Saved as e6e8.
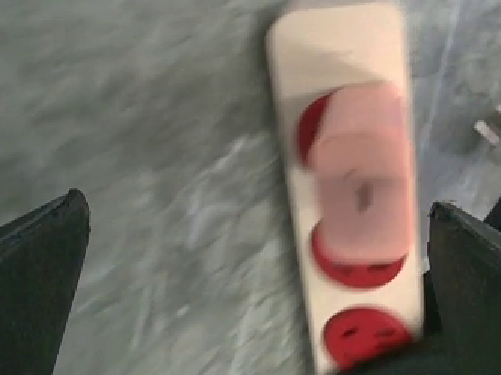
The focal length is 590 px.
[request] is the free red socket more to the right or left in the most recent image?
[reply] Right.
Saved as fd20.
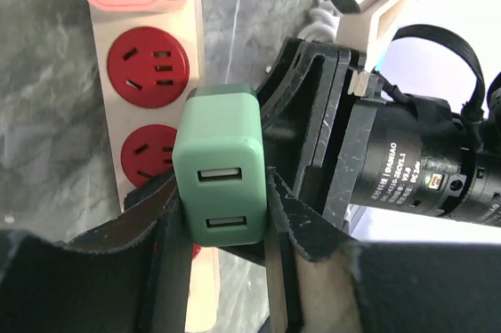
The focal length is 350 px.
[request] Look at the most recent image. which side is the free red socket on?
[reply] Left.
